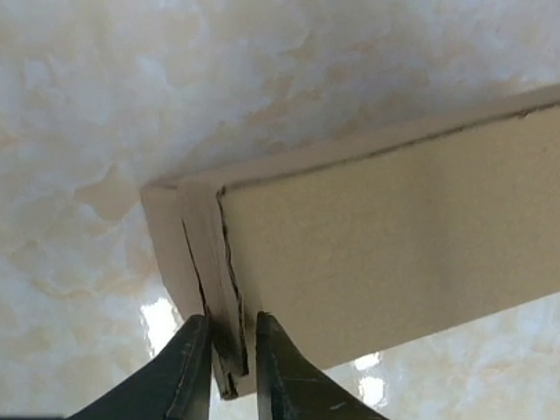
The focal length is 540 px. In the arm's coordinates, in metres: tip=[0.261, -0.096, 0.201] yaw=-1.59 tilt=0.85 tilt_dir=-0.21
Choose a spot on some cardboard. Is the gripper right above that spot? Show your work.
Cardboard: pixel (382, 238)
Spot straight below the gripper: (230, 327)
Offset right in the picture ≈ 0.046 m
Offset up in the picture ≈ 0.025 m
Picture right, in the arm's axes = (cos(yaw), sin(yaw)) = (cos(-1.59), sin(-1.59)) = (-0.019, -1.000)
Picture up, in the arm's axes = (-sin(yaw), cos(yaw)) = (1.000, -0.019)
Move = offset right · picture right + offset up · picture up = 0.046 · (-0.019, -1.000) + 0.025 · (1.000, -0.019) = (0.024, -0.046) m
New position = tip + move = (0.261, -0.096) + (0.024, -0.046) = (0.285, -0.142) m
Distance to move = √(0.024² + (-0.046)²) = 0.052 m
Lined up (within 0.02 m)? 0.052 ≥ 0.02, so no
